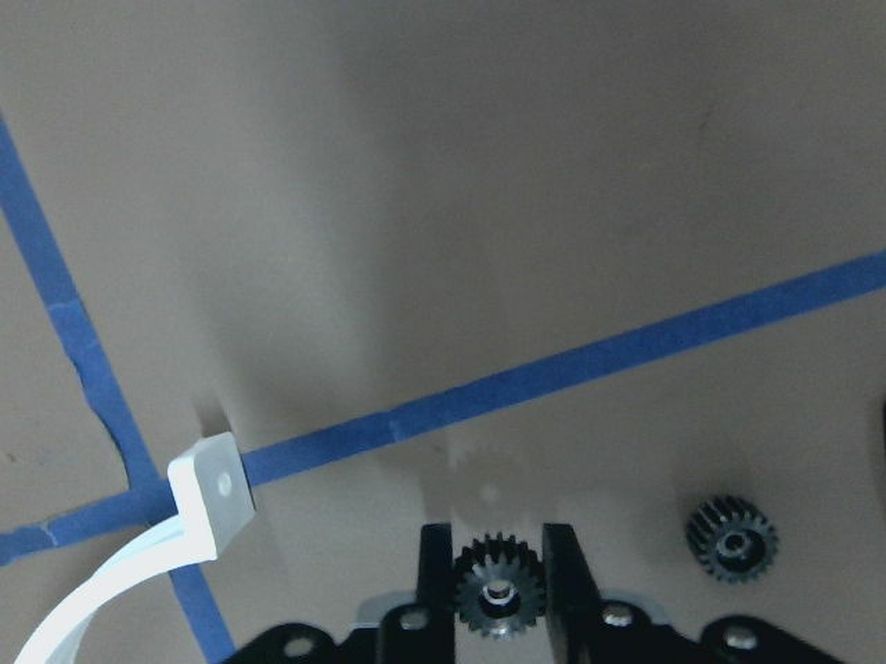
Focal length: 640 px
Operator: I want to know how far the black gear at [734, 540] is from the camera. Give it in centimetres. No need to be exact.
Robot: 18 cm.
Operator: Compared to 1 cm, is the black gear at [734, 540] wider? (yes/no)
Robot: Yes.
